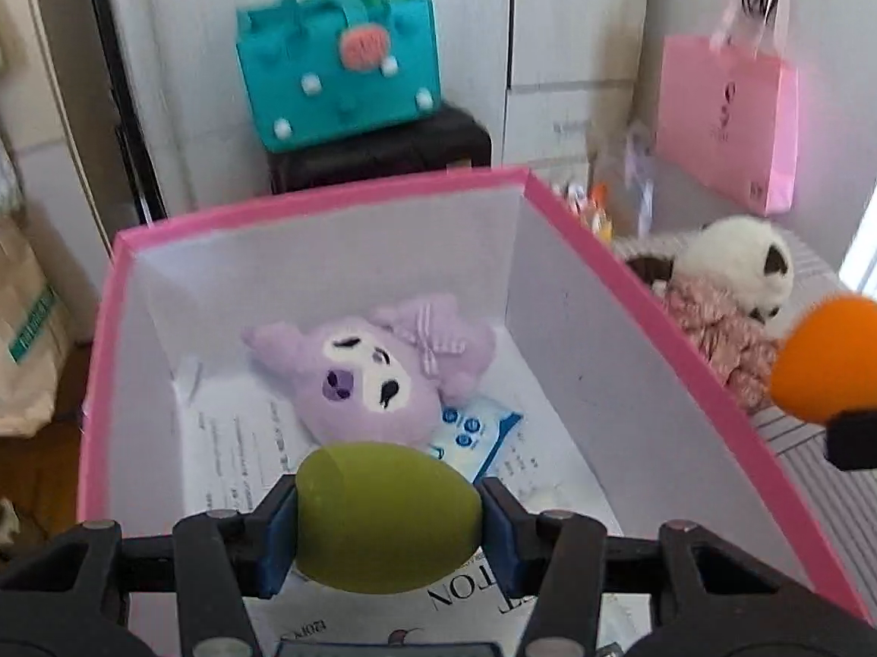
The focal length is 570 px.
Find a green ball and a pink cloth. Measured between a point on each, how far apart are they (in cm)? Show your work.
Green ball: pixel (388, 517), depth ≈ 12.4 cm
Pink cloth: pixel (730, 339), depth ≈ 30.0 cm
Offset in the image plane ≈ 21.4 cm
Depth offset = 30.0 - 12.4 = 17.6 cm
Distance = √(offset in the image plane² + depth offset²) = √(21.4² + 17.6²) = 27.7 cm
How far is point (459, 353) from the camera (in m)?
0.268
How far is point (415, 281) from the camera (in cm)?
29.9
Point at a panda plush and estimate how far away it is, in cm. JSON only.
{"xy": [742, 253], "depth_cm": 30.5}
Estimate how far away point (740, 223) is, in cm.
31.6
